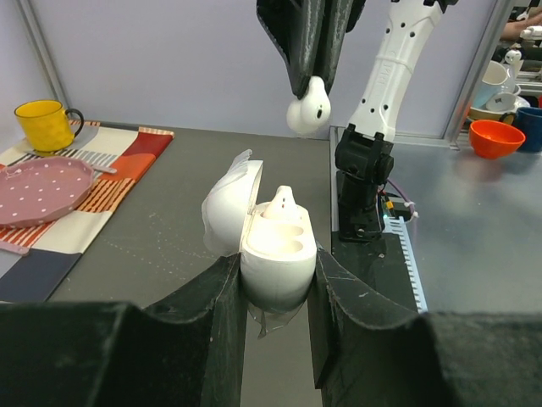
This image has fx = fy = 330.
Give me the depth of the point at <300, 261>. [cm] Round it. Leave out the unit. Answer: 10
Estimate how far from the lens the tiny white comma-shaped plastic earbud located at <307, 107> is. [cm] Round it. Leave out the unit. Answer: 14
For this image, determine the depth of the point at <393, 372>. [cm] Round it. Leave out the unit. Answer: 5
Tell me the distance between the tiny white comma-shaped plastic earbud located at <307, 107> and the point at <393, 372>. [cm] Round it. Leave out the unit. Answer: 11
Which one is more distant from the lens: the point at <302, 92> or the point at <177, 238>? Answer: point at <177, 238>
